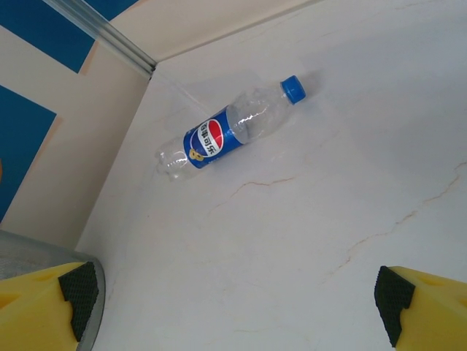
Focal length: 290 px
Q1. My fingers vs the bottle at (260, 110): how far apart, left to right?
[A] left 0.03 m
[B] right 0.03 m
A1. [B] right 0.03 m

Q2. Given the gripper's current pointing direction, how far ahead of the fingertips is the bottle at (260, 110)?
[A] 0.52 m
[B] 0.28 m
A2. [B] 0.28 m

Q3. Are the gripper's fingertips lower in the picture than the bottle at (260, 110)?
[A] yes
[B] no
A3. [A] yes

